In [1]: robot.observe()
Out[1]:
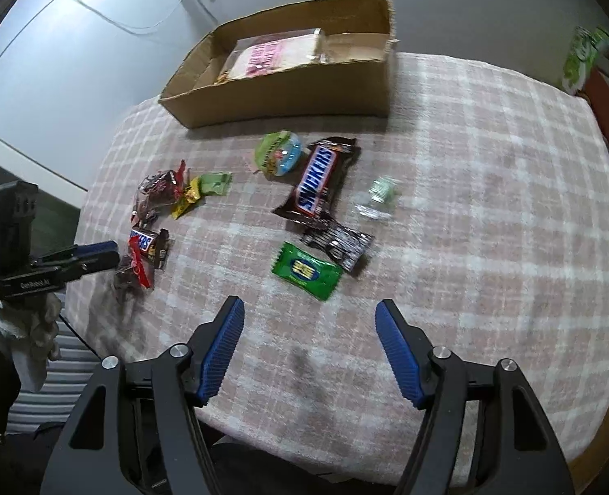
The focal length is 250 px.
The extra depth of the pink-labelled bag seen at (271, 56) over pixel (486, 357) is 7.9 centimeters.
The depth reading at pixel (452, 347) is 13.3 centimeters.
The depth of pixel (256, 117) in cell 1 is 23.5 centimeters.
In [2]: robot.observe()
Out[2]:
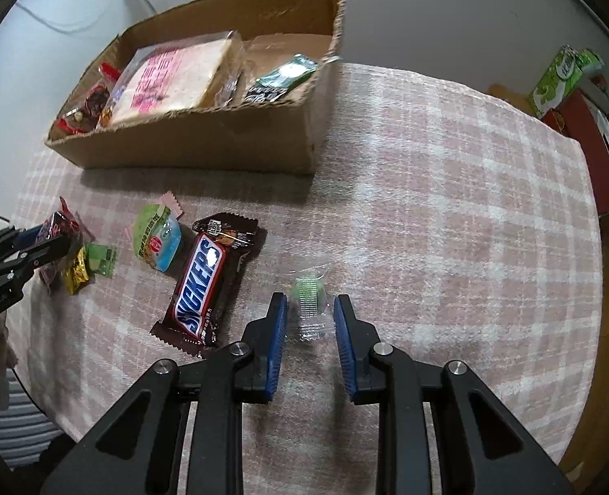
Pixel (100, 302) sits 14.4 centimeters from the camera.
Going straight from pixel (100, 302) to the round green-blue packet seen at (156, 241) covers 9.0 centimeters.
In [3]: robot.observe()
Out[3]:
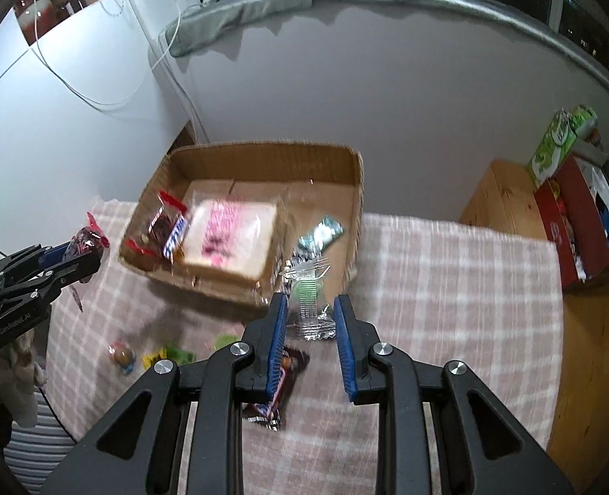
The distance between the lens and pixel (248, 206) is 24.7 centimeters.
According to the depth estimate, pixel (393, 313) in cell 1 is 10.1 centimeters from the camera.
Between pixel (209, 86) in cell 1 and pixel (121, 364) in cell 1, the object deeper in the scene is pixel (209, 86) in cell 1.
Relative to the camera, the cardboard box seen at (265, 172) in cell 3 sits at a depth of 29.8 centimeters.
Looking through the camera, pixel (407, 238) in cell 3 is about 25.4 centimeters away.
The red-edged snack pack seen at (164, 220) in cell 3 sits 27.0 centimeters from the camera.
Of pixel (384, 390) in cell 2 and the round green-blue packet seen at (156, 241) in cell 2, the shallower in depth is pixel (384, 390) in cell 2.
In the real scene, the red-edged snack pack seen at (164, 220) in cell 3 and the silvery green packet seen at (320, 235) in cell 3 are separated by 18.9 centimeters, point to point.
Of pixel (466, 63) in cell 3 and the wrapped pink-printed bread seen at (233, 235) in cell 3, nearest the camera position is the wrapped pink-printed bread seen at (233, 235) in cell 3.
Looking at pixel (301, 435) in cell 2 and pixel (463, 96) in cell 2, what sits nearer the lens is pixel (301, 435) in cell 2.
